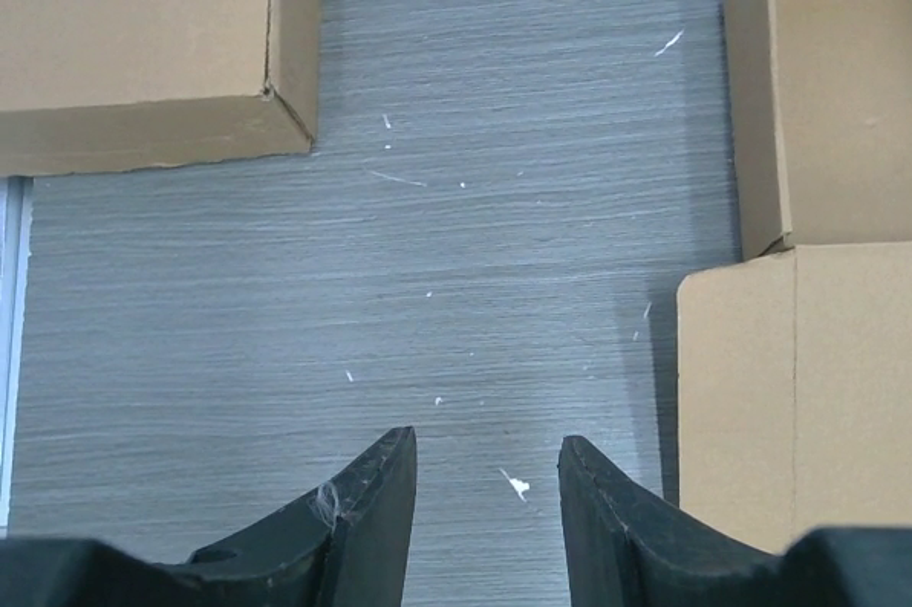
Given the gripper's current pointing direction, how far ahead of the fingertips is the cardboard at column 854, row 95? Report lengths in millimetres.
277 mm.
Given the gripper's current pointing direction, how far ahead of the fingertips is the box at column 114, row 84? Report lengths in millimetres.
251 mm.
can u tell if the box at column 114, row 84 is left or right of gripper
Left, as far as I can tell.
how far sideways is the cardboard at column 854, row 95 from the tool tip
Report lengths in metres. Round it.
Approximately 0.22 m to the right.
